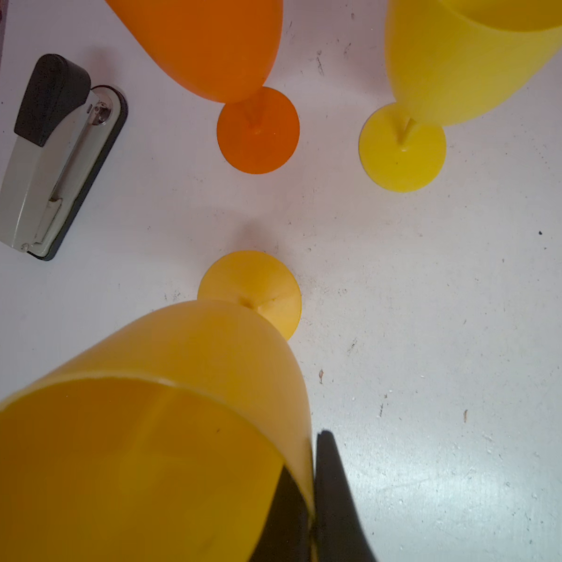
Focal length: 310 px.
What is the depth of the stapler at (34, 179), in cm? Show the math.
Real size ≈ 14.3 cm
Edge pixels: (2, 241), (89, 76)
Size in pixels = √((89 - 2)² + (241 - 76)²) = 187 px
Distance = focal length × real size / size in pixels = 310 × 14.3 / 187 = 23.7 cm
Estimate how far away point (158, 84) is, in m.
0.294
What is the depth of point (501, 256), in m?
0.268
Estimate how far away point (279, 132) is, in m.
0.282
